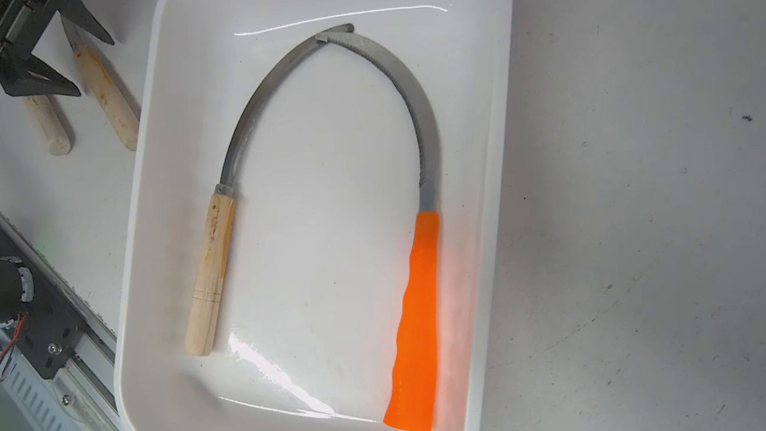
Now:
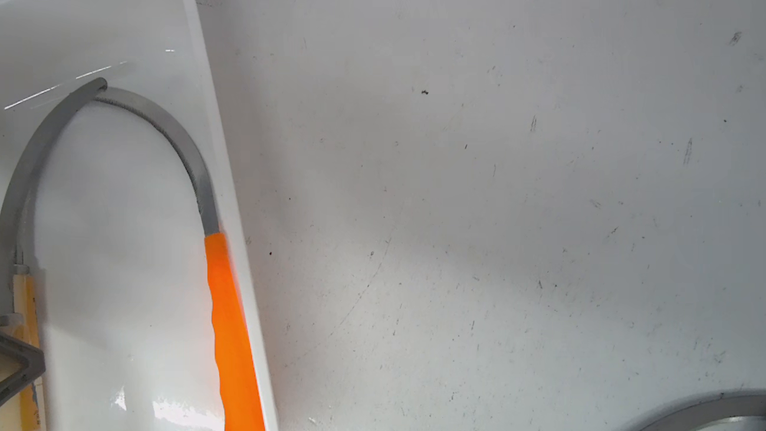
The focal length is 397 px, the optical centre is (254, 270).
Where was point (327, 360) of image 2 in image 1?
[519, 383]
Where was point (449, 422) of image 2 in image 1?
out of view
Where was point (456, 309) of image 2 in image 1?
[704, 385]
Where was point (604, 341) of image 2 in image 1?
out of view
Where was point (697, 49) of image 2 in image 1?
out of view
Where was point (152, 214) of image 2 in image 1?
[367, 175]
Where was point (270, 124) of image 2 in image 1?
[531, 115]
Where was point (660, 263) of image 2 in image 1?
out of view
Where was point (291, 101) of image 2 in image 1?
[565, 95]
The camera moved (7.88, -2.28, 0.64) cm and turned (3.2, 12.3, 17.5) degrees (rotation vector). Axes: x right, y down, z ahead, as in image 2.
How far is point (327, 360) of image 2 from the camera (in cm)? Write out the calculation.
Same point in image 1: (519, 383)
Lens distortion: small, but non-square pixels can throw off triangulation
Depth ≈ 28.6 cm
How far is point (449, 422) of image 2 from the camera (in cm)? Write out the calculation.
Same point in image 1: out of view, so can't triangulate
Depth ≈ 27.3 cm
